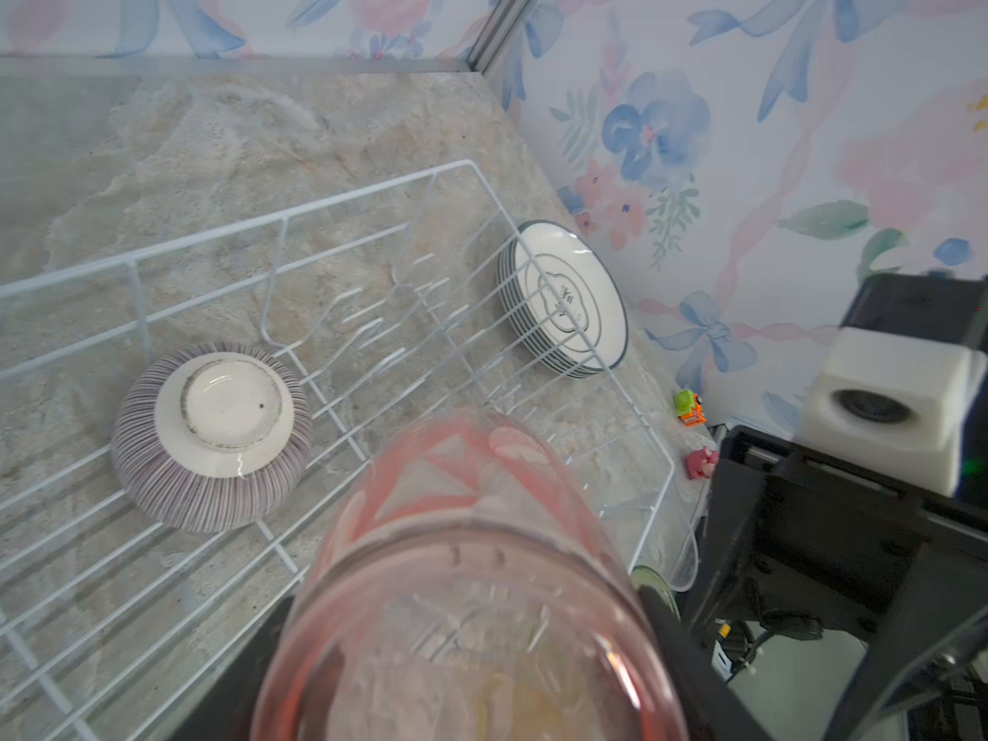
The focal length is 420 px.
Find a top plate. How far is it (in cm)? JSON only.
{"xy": [567, 260], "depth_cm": 56.5}
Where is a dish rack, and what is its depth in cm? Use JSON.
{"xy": [65, 619], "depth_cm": 22.3}
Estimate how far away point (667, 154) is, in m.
0.62
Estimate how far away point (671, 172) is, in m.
0.62
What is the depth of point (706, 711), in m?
0.06
